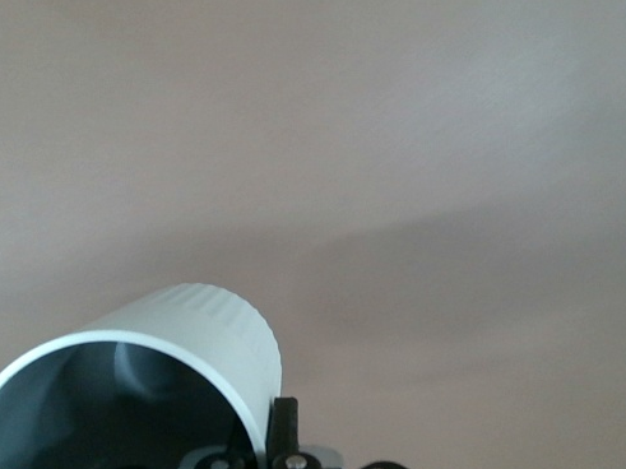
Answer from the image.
Question: Which is farther out, the spot at pixel (189, 175) or the spot at pixel (134, 445)?
Answer: The spot at pixel (189, 175)

Question: Where along the depth axis is the spot at pixel (474, 213), counting from the camera? A rough figure will do. Write numbers in words.
Answer: Thirty-two centimetres

Question: Is the cup seen at (134, 409) set back farther from the camera than the spot at pixel (541, 337)? Reply YES or NO. Write None for anything that's not in the picture.
Answer: NO

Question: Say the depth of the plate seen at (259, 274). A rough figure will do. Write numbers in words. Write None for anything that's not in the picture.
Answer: None

